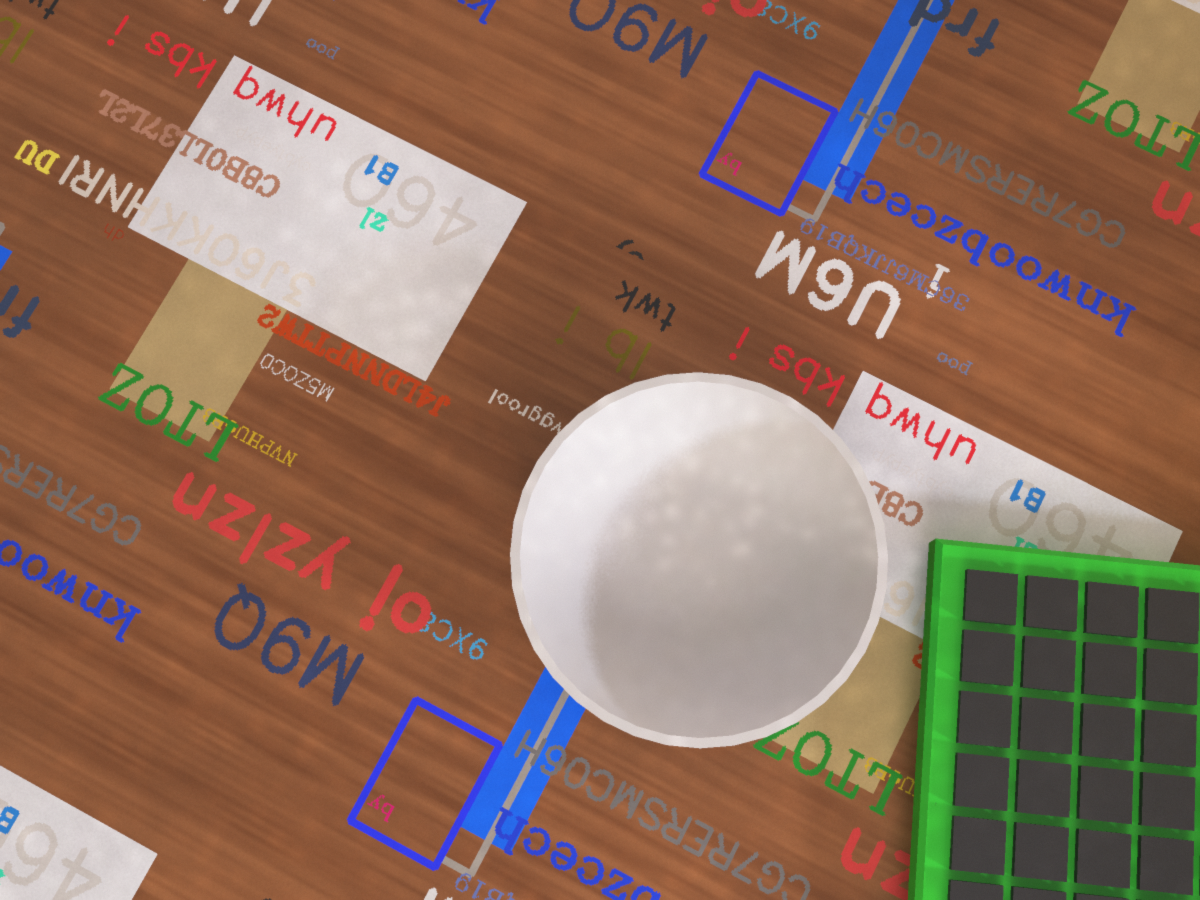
Operator: Is the bowl seen at (699, 560) less than 30 cm away from where the picture was taken?
Robot: No.
Operator: Checking: how far is the point at (943, 875) from the bowl seen at (699, 560)? (Unit: cm)
Robot: Roughly 12.2 cm.
Operator: How far off is the point at (1156, 654) from whoever took this picture? (Unit: cm)
Robot: Roughly 46.5 cm.
Operator: What's the straight distance from the point at (1078, 897) over to the point at (903, 879)? (Unit: cm)
Robot: Roughly 5.2 cm.
Operator: Less than 25 cm from the camera: is that where the point at (903, 879) is?
Robot: No.
Operator: Let me know the depth of the point at (1094, 813). (Unit: cm)
Robot: Roughly 45.5 cm.
Operator: Verify: the point at (1078, 897) has smaller depth from the camera than the point at (1127, 86).
Robot: Yes.
